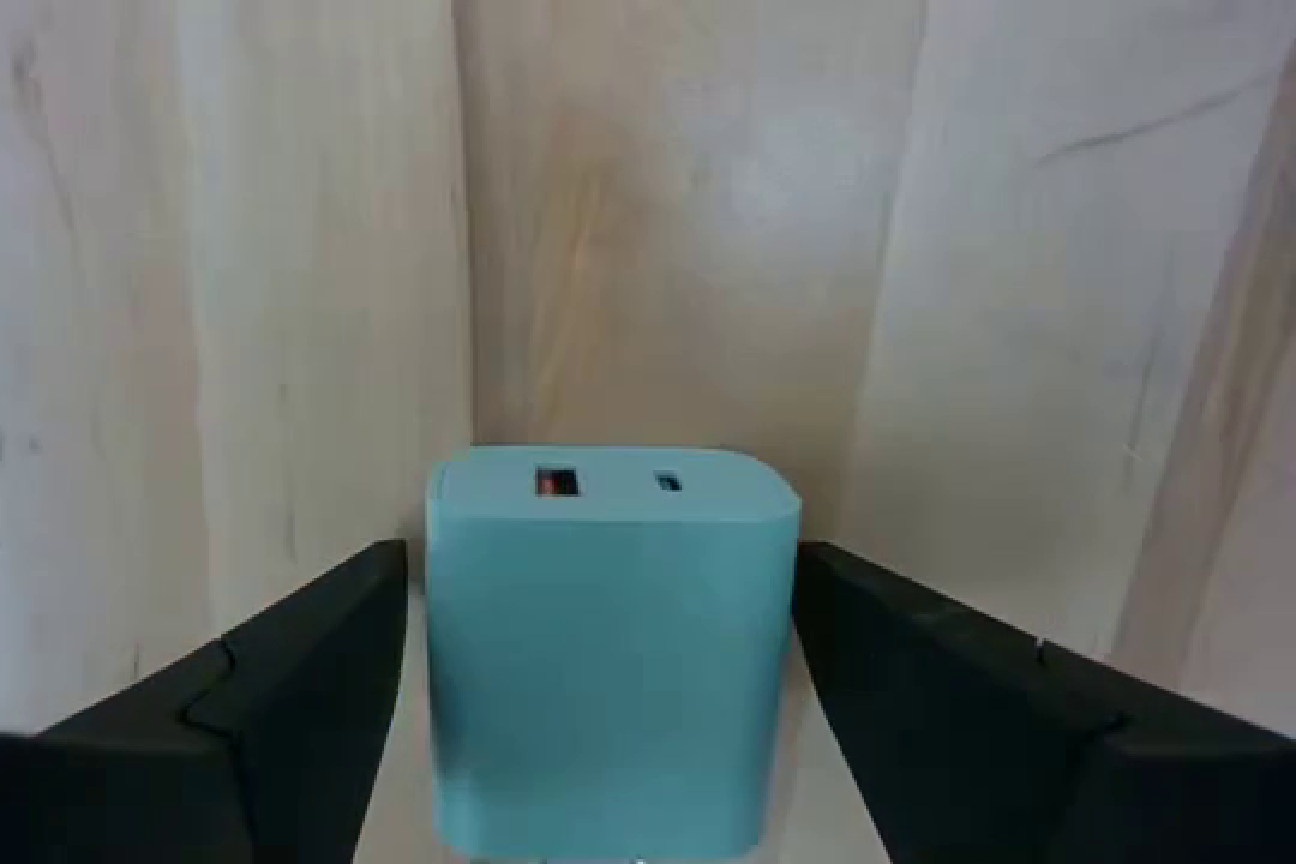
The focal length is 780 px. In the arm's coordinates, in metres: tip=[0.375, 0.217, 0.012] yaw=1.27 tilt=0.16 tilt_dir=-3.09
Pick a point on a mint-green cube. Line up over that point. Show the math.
Mint-green cube: pixel (606, 646)
Spot straight below the gripper: (606, 574)
Gap right in the image ≈ 0.000 m
Gap up in the image ≈ 0.001 m
Image right, in the arm's axes = (cos(yaw), sin(yaw)) = (cos(1.27), sin(1.27)) = (0.296, 0.955)
Image up, in the arm's axes = (-sin(yaw), cos(yaw)) = (-0.955, 0.296)
Move = gap right × image right + gap up × image up = 0.000 × (0.296, 0.955) + 0.001 × (-0.955, 0.296) = (-0.001, 0.000) m
New position = tip + move = (0.375, 0.217) + (-0.001, 0.000) = (0.374, 0.217) m
Length of the move = √((-0.001)² + 0.000²) = 0.001 m
Lined up to begin with (within 0.02 m)? 0.001 < 0.02, so yes
